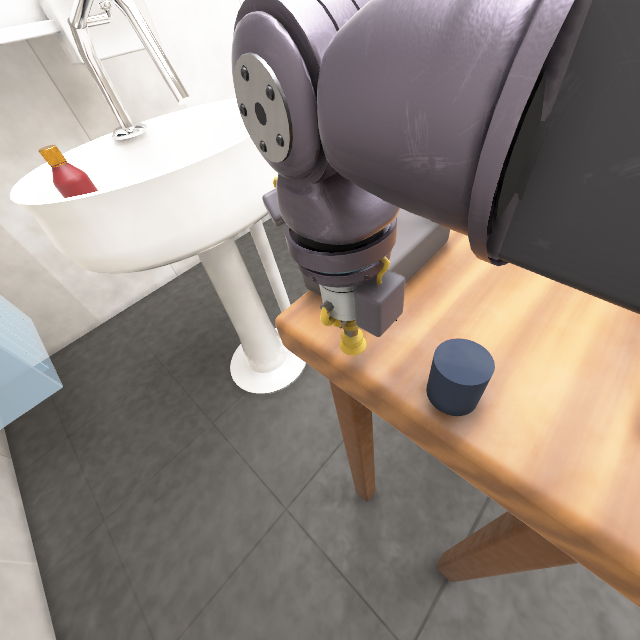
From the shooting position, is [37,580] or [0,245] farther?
[0,245]

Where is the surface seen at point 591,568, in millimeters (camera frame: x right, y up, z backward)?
(187, -172, -207)

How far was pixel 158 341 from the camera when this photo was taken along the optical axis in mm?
1571

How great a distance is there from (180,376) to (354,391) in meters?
1.29

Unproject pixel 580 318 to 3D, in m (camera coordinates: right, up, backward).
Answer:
(0.253, 0.001, -0.292)

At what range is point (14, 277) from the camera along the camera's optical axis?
1377 mm

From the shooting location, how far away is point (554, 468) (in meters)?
0.21

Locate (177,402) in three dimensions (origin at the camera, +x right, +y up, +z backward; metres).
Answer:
(-0.618, -0.358, -1.302)

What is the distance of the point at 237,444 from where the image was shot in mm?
1137

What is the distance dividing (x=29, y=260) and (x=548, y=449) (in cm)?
194.5

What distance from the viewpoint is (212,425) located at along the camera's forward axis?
1205 millimetres

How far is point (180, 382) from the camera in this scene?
1372mm

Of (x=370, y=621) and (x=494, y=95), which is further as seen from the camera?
(x=370, y=621)

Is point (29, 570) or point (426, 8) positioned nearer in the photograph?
point (426, 8)

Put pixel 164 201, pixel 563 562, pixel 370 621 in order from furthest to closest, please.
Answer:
pixel 370 621 → pixel 164 201 → pixel 563 562

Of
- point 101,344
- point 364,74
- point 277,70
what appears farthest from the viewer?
point 101,344

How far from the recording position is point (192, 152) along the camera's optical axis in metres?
0.96

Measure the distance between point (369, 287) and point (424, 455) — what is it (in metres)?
1.00

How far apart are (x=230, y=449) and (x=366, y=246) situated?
115.6 cm

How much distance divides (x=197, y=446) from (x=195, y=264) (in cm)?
125.5

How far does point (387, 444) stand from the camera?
1.06m

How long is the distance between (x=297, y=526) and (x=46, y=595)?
783 mm

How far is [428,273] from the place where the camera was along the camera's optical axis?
0.37 meters
